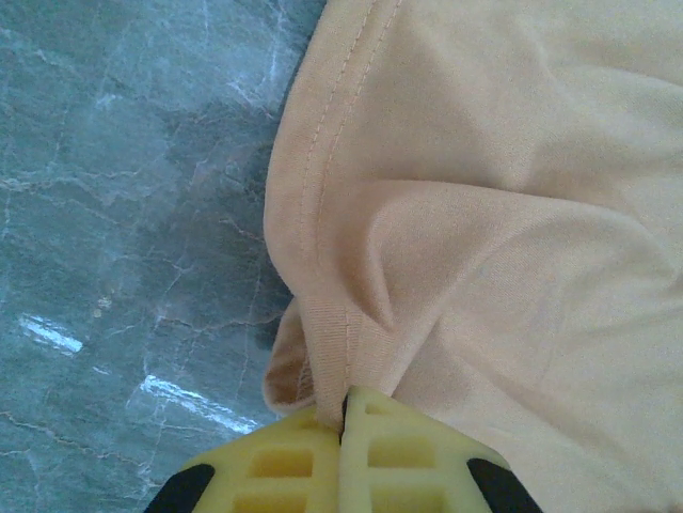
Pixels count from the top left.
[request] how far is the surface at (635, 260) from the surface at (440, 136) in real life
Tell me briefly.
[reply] Straight line: 9.0 cm.
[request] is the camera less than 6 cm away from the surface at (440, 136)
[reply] Nope.
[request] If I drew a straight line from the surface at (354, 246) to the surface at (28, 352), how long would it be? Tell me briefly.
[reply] My estimate is 9.6 cm.
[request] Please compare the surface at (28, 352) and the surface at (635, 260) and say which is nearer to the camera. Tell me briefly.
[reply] Pretty sure it's the surface at (28, 352).
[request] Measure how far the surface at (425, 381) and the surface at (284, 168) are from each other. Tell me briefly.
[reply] They're about 8.2 cm apart.
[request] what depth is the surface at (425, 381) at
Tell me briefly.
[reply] Maybe 13.9 cm.
